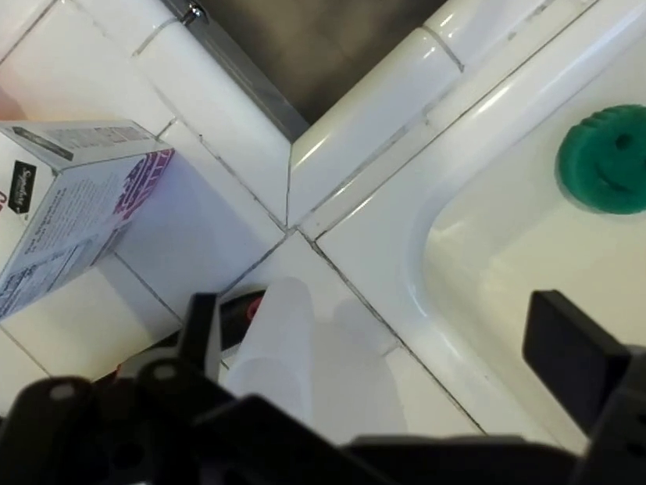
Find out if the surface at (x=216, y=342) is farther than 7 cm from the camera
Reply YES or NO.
YES
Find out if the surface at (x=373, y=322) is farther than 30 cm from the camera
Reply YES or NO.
YES
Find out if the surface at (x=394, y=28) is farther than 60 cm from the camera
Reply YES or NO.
YES
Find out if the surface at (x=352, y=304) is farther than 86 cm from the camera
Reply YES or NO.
NO
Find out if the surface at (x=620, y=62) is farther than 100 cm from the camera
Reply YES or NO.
NO
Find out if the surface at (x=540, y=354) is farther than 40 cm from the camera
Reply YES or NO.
NO
